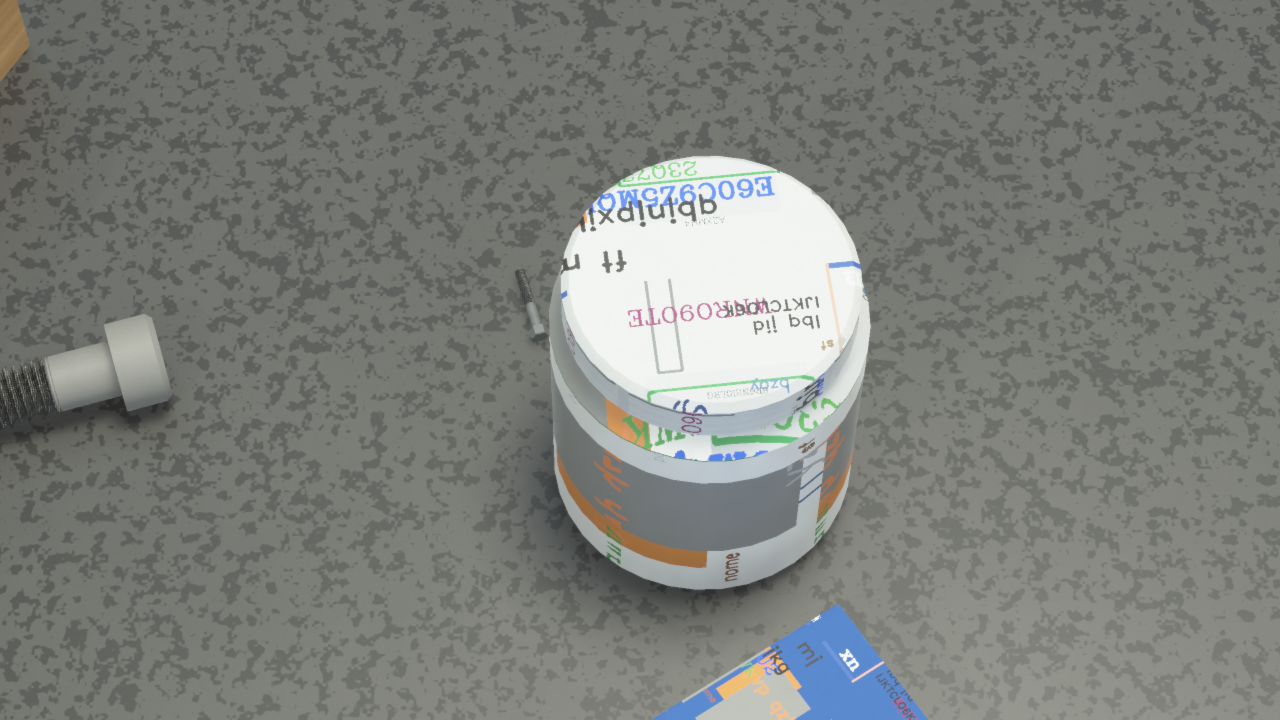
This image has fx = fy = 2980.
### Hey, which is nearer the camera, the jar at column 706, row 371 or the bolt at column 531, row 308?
the jar

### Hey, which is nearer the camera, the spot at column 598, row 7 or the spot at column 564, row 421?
the spot at column 564, row 421

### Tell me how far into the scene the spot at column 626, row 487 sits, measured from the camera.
approximately 757 mm

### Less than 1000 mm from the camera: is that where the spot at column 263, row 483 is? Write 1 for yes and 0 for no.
1

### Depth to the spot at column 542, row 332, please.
approximately 836 mm

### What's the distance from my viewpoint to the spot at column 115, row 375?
approximately 813 mm

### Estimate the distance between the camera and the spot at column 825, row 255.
approximately 738 mm

